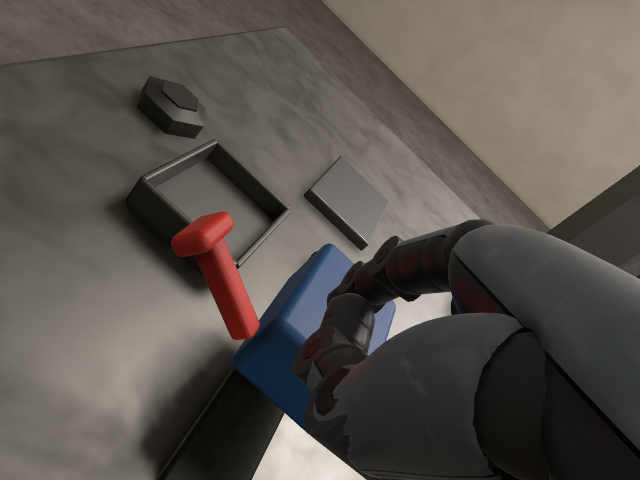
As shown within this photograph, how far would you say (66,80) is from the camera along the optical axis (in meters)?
0.37

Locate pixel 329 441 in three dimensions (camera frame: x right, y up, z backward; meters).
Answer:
(0.002, -0.044, -0.111)

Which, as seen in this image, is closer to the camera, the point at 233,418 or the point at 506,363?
the point at 506,363

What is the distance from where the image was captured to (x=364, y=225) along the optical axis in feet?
1.69

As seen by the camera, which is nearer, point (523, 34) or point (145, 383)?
point (145, 383)

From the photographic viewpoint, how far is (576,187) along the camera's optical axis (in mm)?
5063

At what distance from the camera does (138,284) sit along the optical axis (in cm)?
29.8

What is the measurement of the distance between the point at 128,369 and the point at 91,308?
1.52 inches

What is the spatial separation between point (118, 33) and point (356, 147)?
1.84 meters

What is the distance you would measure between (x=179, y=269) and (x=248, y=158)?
0.18m

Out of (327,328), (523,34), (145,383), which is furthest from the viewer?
(523,34)

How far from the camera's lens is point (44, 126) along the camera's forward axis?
32.9 centimetres

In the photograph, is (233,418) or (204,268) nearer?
(204,268)

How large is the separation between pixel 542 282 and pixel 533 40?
17.289 feet

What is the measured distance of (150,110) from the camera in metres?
0.41

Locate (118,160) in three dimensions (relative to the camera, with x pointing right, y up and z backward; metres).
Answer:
(-0.141, 0.055, -0.354)

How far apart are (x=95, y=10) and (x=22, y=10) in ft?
1.22

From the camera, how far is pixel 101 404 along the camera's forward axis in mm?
239

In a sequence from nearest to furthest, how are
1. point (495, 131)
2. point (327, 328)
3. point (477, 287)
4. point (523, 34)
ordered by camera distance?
point (477, 287) < point (327, 328) < point (523, 34) < point (495, 131)

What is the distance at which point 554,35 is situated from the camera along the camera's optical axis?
458.2 cm

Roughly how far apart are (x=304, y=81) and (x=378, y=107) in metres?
3.39

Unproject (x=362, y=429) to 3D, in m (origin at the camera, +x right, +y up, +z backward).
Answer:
(0.009, -0.039, -0.103)

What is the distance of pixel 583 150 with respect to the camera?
4.91 meters
